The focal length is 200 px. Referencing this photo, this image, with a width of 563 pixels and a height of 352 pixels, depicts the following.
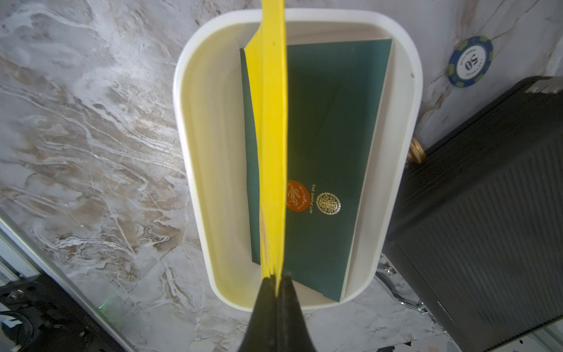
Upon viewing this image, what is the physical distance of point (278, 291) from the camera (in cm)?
8.1

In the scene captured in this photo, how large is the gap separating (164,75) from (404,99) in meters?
0.194

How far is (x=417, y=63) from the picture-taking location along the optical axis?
0.124m

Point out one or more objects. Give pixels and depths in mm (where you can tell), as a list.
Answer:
- blue poker chip (470, 65): 187 mm
- dark green envelope (322, 157): 154 mm
- white storage box (195, 152): 143 mm
- yellow envelope (271, 137)
- black ribbed briefcase (487, 213): 178 mm

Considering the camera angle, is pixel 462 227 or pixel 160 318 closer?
pixel 462 227

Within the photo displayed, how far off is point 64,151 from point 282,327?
0.259 metres

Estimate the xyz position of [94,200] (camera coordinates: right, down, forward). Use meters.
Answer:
(-0.203, 0.026, 0.218)

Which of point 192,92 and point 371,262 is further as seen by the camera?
point 371,262

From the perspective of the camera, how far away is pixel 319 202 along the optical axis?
6.72 inches

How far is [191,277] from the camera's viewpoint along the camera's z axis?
27.2 centimetres

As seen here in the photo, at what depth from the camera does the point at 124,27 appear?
15.9cm

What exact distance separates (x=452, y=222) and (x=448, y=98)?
11.4 centimetres

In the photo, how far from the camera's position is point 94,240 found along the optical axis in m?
0.239

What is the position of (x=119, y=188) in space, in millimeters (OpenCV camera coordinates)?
(-171, 13, 214)

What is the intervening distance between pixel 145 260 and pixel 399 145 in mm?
309

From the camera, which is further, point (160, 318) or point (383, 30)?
point (160, 318)

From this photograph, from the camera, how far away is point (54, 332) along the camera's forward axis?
11.19 inches

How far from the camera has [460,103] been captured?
20.1 cm
